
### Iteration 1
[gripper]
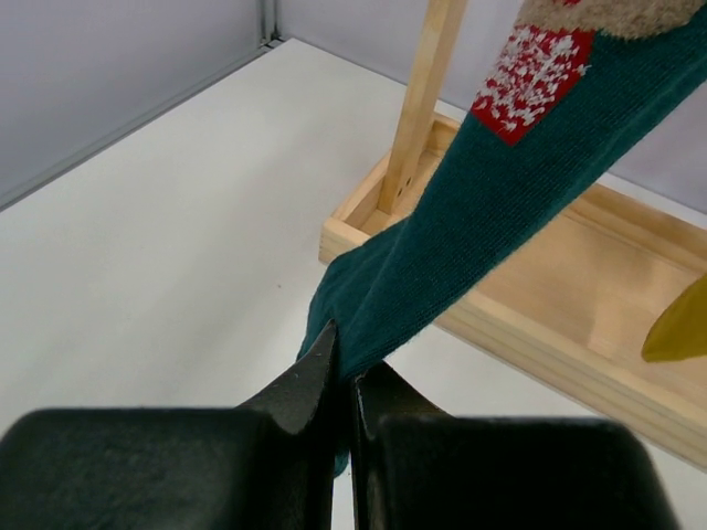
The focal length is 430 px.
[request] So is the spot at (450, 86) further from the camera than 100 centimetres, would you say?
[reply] no

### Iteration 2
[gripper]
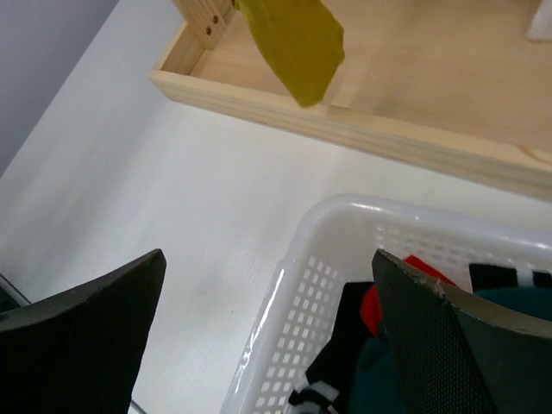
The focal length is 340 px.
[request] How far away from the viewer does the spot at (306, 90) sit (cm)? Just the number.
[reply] 28.0
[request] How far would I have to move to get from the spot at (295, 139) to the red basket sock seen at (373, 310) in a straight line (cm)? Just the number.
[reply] 21.8
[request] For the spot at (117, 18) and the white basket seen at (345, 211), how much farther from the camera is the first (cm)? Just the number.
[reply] 40.2
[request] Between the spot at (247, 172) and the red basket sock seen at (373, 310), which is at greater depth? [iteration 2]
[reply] spot at (247, 172)

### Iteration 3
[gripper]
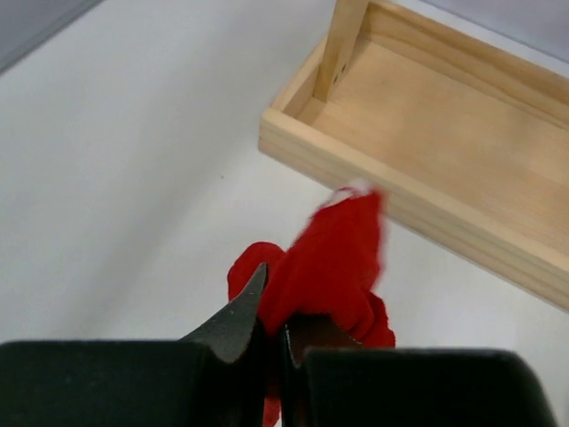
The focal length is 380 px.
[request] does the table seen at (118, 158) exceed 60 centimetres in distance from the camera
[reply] no
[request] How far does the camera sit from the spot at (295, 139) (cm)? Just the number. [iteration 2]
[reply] 40.2
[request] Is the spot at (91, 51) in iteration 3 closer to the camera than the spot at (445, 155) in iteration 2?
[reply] no
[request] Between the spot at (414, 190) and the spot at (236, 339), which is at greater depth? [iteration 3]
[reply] spot at (414, 190)
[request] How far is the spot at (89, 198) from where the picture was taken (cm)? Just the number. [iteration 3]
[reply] 34.3
